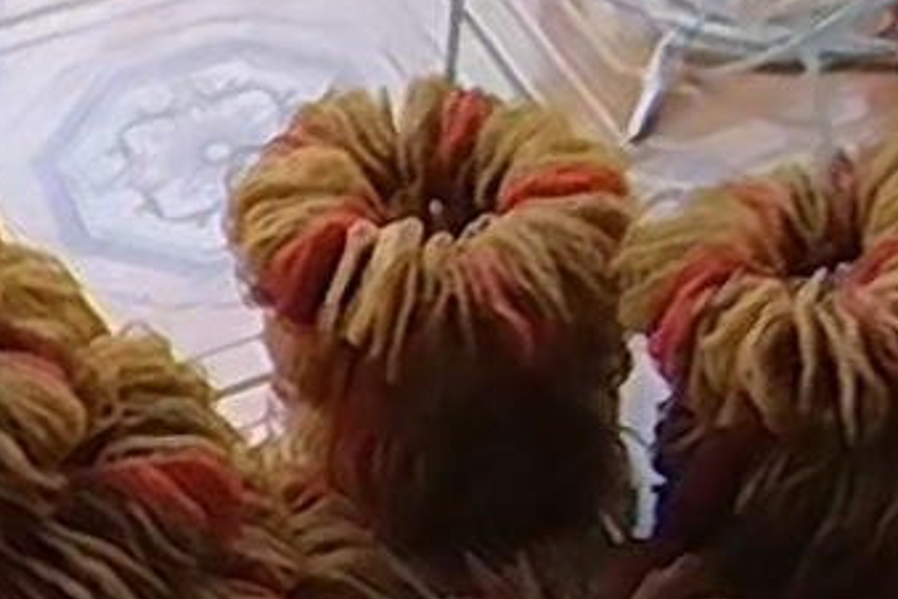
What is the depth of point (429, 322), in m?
0.786
